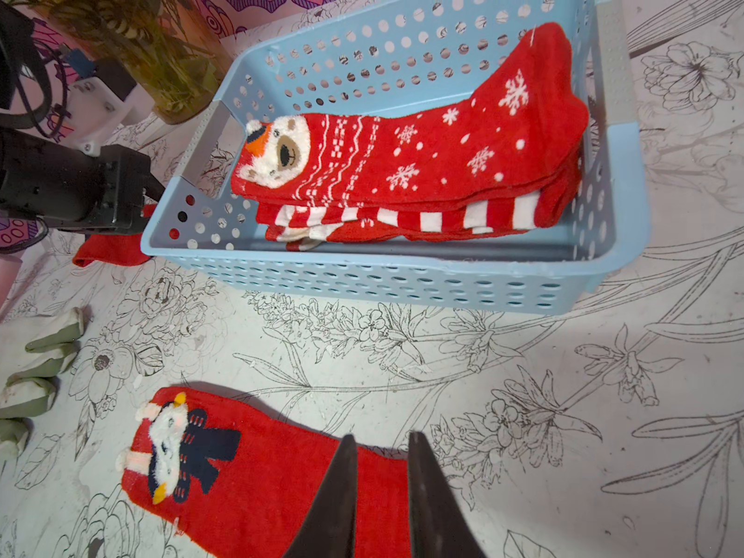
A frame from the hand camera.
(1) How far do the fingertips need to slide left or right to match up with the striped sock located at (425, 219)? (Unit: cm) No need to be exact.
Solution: Roughly 3 cm to the right.
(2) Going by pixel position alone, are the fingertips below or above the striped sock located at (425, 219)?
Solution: The fingertips appear below the striped sock located at (425, 219) in the picture.
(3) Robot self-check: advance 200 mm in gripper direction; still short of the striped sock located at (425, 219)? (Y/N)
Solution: N.
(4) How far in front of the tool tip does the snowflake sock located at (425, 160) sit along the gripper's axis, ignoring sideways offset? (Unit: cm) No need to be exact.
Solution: 15 cm ahead.
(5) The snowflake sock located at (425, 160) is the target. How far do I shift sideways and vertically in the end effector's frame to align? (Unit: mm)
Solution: Go 27 mm to the right and 59 mm up.
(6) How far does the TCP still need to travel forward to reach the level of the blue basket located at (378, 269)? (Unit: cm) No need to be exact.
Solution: Still 9 cm.
